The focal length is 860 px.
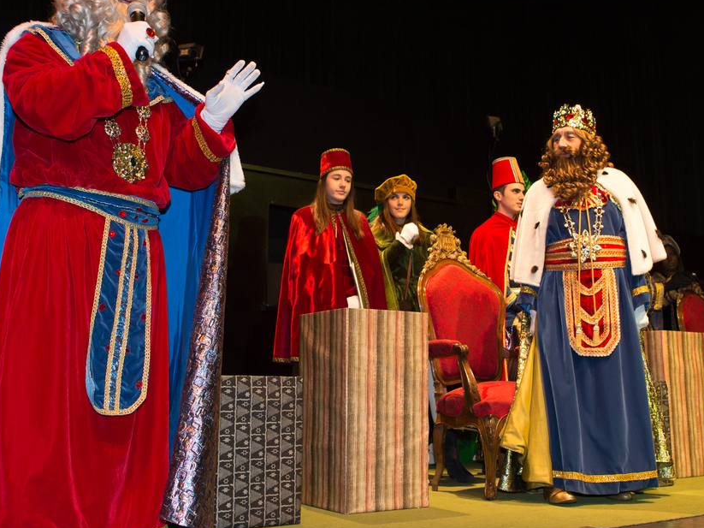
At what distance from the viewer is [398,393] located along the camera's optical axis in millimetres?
3890

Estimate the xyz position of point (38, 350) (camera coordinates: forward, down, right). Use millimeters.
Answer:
(2185, 219, -797)

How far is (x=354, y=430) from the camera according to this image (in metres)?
3.71

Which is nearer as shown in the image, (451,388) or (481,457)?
(451,388)

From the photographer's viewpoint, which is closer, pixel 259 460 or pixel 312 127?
pixel 259 460

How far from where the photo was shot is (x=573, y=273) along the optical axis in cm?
419

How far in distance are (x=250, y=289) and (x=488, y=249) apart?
6.21ft

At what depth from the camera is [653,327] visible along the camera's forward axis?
643 cm

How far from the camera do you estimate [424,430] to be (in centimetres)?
396

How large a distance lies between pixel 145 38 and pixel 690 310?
552cm

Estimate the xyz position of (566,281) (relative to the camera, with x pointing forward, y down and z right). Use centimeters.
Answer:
(420, 8, 105)

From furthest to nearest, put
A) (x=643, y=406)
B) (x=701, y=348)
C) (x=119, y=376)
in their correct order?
1. (x=701, y=348)
2. (x=643, y=406)
3. (x=119, y=376)

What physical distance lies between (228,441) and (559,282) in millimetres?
1846

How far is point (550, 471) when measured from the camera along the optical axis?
13.2 ft

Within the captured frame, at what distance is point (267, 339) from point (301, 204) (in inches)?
45.0

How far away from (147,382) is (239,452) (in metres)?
1.07

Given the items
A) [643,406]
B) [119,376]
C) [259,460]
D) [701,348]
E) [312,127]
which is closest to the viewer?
[119,376]

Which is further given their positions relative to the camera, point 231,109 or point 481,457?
point 481,457

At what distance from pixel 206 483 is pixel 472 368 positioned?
255cm

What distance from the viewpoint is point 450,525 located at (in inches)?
130

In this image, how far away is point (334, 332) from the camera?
3801 mm

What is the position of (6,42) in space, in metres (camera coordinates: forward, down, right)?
(2.35, -0.62, -0.96)

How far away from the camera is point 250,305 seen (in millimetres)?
6771
